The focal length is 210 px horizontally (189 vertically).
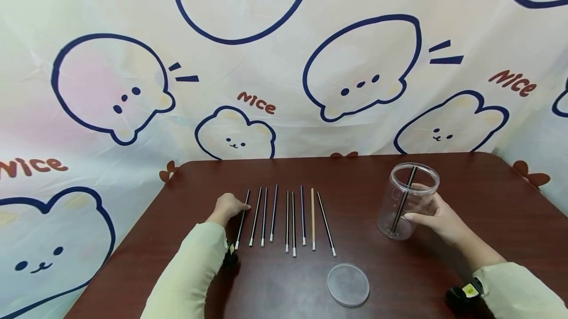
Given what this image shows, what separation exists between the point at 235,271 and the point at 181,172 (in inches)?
17.06

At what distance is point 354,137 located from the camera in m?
0.627

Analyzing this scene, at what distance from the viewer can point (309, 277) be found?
0.405 m

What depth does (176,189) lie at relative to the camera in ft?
2.079

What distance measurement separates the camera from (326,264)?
423mm

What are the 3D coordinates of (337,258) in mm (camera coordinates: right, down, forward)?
(98, 224, 431)

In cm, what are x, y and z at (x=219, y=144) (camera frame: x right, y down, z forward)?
(-22.4, -5.7, 68.2)

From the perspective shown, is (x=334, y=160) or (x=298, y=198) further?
(x=334, y=160)

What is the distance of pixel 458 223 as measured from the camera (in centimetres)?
34.9

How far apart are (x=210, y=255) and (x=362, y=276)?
0.272 meters

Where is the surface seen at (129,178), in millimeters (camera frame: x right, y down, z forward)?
(-401, 52, 533)

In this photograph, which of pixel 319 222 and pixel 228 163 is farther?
pixel 228 163

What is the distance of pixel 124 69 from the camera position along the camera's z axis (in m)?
0.504

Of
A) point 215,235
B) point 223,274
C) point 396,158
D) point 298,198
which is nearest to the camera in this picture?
point 215,235

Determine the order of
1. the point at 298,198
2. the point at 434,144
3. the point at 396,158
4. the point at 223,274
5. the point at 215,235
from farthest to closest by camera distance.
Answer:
the point at 396,158 → the point at 434,144 → the point at 298,198 → the point at 223,274 → the point at 215,235

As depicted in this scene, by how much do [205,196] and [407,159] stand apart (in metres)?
0.636

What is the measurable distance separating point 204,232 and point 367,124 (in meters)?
0.503

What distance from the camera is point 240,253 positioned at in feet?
1.503

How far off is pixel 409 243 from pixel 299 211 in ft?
0.811

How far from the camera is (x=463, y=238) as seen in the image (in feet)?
1.113

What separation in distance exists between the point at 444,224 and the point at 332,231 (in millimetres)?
210

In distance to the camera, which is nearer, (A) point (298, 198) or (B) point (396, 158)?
(A) point (298, 198)

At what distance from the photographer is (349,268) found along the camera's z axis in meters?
0.403
